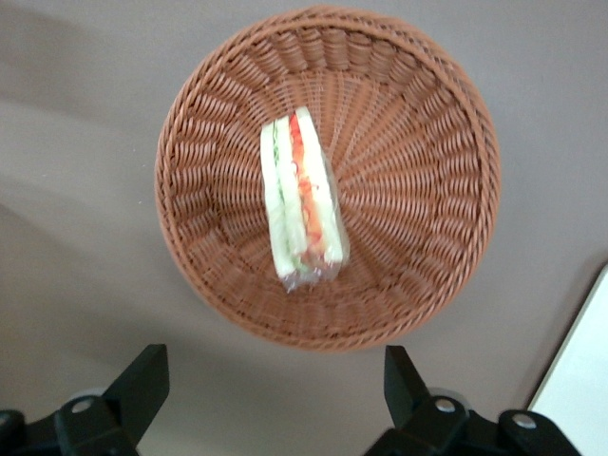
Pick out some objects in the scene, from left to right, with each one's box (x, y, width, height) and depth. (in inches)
- brown wicker basket: [156, 7, 344, 344]; 13.2 in
- wrapped sandwich: [260, 107, 89, 185]; 10.0 in
- white board: [530, 267, 78, 189]; 15.7 in

